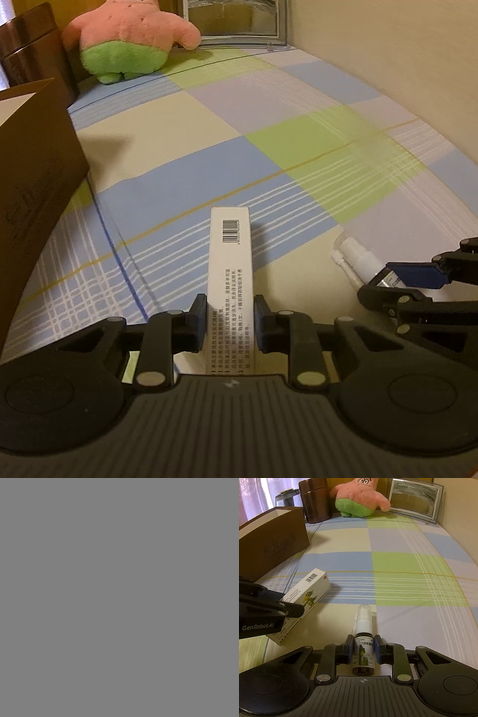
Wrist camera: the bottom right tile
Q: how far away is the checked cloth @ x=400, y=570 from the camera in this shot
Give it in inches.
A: 10.0 inches
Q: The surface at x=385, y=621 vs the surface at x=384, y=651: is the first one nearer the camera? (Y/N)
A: N
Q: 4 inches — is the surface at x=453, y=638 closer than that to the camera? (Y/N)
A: N
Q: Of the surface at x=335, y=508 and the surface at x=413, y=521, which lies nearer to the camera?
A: the surface at x=413, y=521
